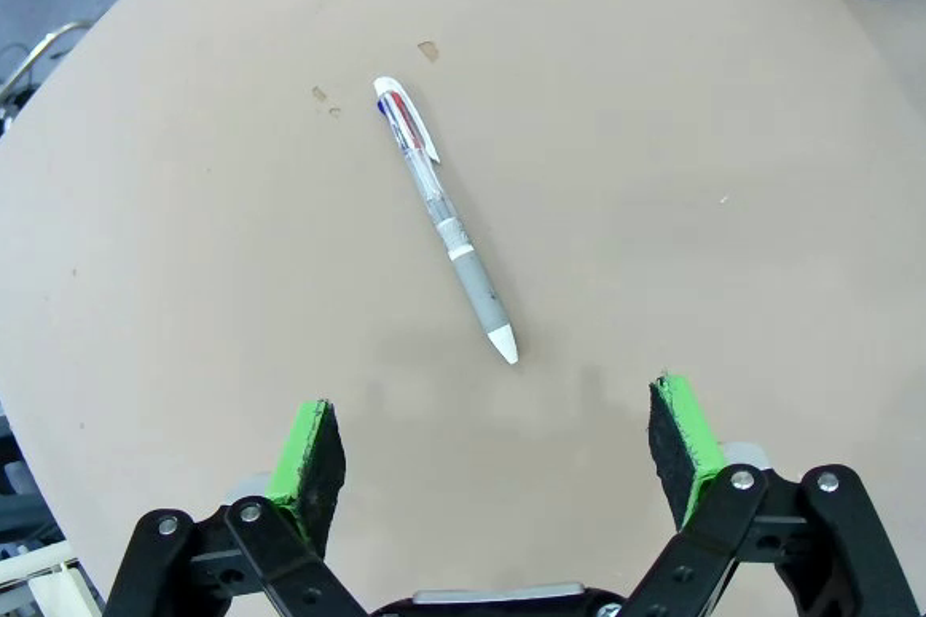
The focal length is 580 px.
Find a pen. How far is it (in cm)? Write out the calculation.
Pixel: (445, 219)
Opposite edges: (383, 76), (516, 362)
Apparent size = sqrt((516 - 383)^2 + (362 - 76)^2) = 315 px
Actual size: about 14.3 cm
Distance = focal length * actual size / apparent size = 580 * 14.3 / 315 = 26.3 cm
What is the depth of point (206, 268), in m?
0.275
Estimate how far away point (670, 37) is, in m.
0.246
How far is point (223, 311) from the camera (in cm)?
27.0
